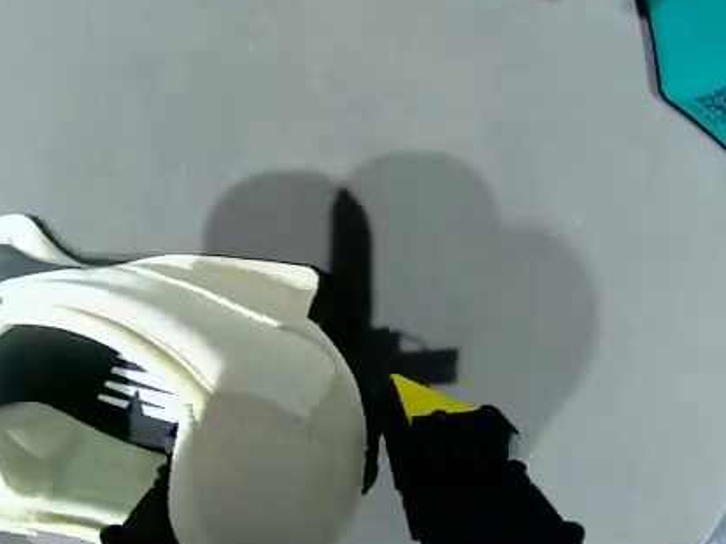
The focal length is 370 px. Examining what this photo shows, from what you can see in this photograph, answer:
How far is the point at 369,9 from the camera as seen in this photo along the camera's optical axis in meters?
0.149

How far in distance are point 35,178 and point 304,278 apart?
6.29 inches

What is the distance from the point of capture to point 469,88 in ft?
0.509

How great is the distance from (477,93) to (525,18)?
6.5cm

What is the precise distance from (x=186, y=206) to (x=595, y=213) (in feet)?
0.651

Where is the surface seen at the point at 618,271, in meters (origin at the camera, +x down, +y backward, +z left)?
(0.002, -0.167, -0.139)

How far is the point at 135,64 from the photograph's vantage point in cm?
14.0

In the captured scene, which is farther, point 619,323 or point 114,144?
point 619,323

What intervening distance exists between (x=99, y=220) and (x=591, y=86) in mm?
268

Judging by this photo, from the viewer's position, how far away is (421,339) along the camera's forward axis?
15.9 cm

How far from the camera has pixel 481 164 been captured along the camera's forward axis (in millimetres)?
158

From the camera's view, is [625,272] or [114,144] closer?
[114,144]

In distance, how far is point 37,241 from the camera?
138 millimetres

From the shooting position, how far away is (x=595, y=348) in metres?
0.168

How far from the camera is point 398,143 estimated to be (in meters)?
0.154

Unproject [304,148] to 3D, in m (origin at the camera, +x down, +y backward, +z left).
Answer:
(-0.052, -0.150, 0.025)

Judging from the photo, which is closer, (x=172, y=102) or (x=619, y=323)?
(x=172, y=102)
